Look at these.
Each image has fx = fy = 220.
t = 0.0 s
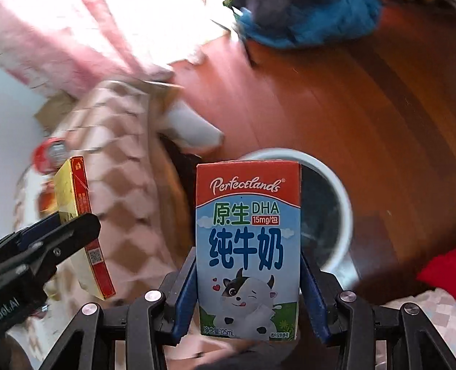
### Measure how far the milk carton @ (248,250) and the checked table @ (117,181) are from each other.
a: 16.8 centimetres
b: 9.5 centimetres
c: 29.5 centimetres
c

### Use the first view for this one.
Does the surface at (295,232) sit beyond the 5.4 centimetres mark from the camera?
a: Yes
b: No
a

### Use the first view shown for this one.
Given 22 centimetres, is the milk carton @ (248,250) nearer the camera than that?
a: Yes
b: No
a

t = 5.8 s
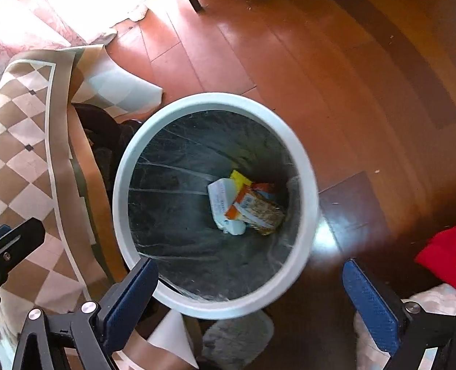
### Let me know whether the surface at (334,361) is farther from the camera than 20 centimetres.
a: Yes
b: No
a

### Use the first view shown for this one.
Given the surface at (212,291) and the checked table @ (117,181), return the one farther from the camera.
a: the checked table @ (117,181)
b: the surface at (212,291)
a

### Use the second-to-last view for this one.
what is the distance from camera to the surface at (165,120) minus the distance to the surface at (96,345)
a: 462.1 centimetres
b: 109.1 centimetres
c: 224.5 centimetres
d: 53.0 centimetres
d

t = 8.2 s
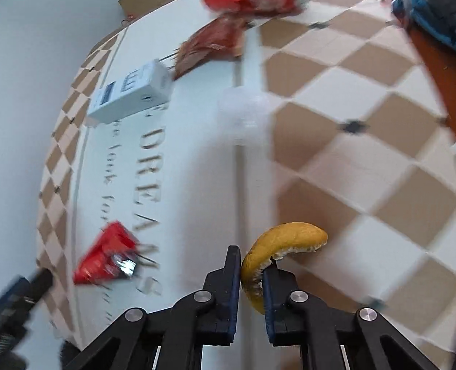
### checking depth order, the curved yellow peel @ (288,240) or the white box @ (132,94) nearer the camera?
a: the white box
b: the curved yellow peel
b

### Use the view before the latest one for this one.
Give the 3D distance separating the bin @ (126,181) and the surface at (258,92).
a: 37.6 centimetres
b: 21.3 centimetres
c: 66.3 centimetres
a

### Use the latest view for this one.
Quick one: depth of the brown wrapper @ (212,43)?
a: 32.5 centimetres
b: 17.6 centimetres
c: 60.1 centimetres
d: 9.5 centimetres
b

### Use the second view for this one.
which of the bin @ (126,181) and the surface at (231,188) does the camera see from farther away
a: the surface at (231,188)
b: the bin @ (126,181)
a

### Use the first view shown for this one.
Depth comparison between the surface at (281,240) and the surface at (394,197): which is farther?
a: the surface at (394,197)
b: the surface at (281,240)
a

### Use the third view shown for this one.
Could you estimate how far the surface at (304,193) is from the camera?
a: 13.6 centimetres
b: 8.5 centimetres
a

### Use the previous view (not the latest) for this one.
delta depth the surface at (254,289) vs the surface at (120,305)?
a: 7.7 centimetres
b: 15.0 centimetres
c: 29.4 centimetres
b

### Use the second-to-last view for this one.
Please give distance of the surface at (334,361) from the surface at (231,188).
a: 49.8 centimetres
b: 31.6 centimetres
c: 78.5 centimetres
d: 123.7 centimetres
a

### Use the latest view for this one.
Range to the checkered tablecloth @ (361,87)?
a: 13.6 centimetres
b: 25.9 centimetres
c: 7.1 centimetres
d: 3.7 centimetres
a

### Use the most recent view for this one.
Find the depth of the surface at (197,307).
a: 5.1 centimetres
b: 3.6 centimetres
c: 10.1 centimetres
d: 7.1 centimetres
d

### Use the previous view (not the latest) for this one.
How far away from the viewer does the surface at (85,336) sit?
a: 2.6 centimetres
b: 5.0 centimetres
b

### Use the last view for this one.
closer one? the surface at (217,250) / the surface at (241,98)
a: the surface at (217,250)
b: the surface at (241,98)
a

